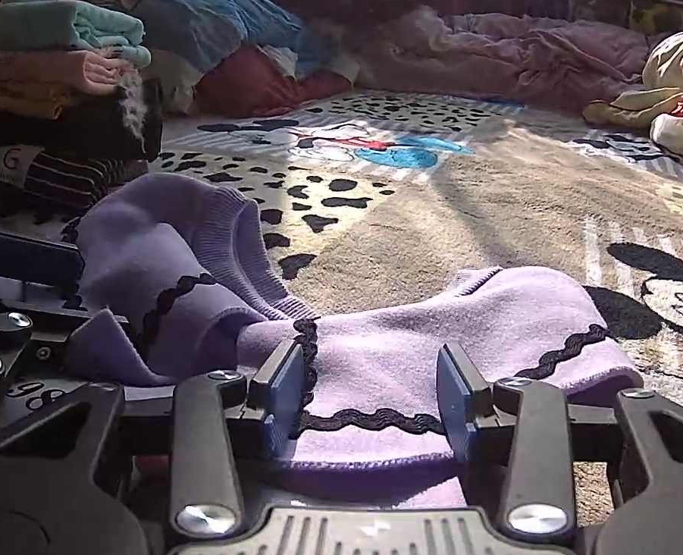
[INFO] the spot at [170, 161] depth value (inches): 24
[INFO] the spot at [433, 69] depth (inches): 46
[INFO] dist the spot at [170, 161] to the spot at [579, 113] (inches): 34
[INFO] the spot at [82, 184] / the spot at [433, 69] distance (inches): 37
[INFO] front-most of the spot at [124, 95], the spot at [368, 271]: spot at [368, 271]
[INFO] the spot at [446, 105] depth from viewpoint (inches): 41
